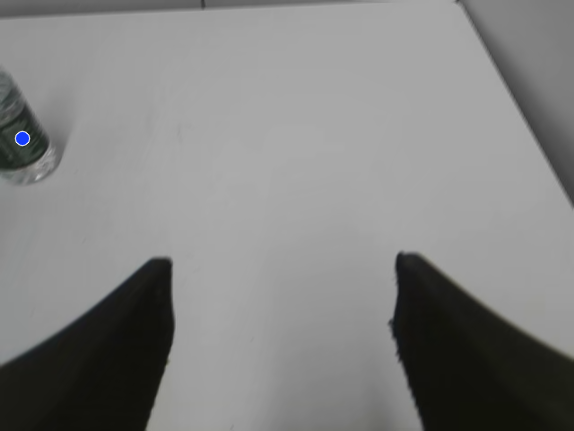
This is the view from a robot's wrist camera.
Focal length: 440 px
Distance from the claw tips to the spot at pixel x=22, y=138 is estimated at 15 inches.
